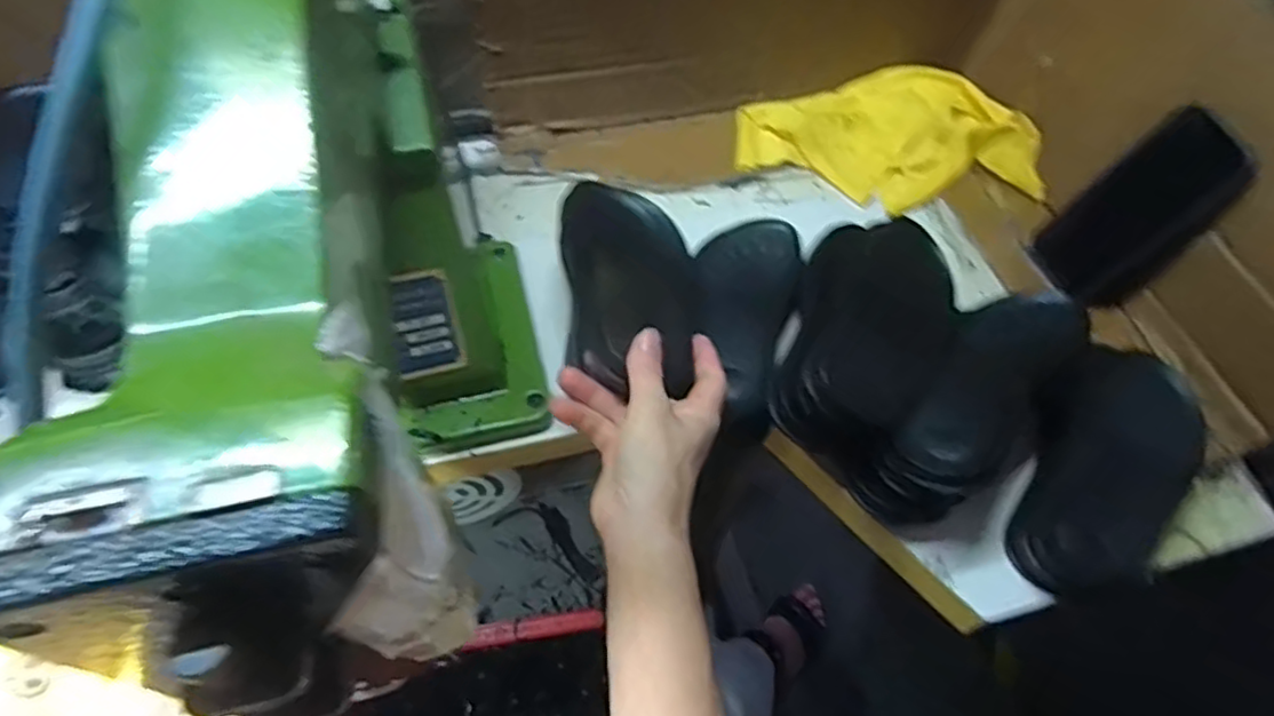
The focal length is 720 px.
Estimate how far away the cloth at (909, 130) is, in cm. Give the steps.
Opposite edges: (734, 157), (1040, 132)
Physical span ≈ 31.7 cm
Span in the image = √((1040 − 734)² + (157 − 132)²) = 307 px
Depth = focal length × physical span / span in the image = 720 × 31.7 / 307 = 74.3 cm
